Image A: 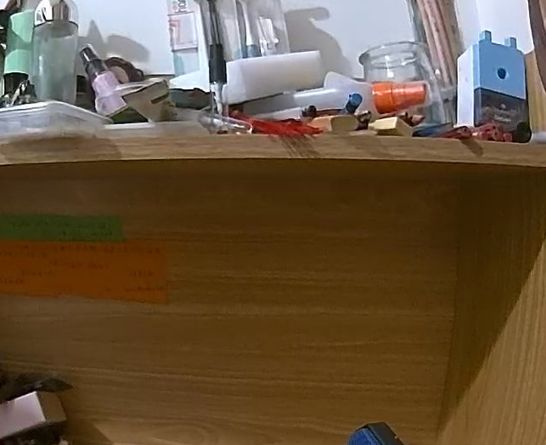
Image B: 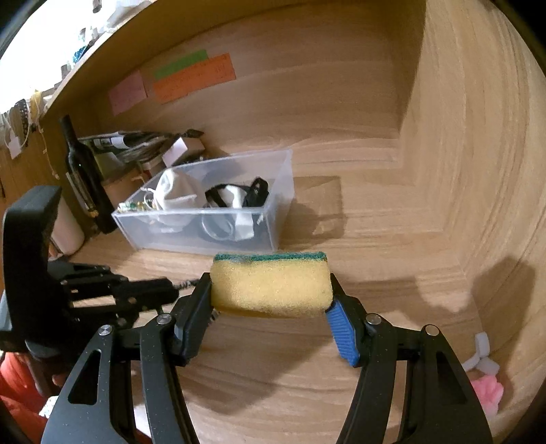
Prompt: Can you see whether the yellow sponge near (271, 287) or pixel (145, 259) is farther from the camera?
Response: pixel (145, 259)

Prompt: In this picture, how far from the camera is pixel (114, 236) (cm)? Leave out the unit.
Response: 37.0

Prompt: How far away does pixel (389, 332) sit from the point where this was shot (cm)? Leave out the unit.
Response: 6.3

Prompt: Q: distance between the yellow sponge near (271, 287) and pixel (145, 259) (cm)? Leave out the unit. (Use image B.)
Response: 26.9

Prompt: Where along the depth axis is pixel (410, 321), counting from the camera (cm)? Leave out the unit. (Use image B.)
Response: 14.0

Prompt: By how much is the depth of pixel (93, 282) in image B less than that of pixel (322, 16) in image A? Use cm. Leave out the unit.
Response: 42.8

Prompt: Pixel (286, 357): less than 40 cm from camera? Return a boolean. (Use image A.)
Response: false

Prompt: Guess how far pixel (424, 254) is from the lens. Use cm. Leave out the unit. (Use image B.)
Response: 19.0

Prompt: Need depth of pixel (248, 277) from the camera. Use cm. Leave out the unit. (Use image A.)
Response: 54.1

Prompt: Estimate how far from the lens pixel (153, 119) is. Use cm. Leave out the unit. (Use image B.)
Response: 42.6

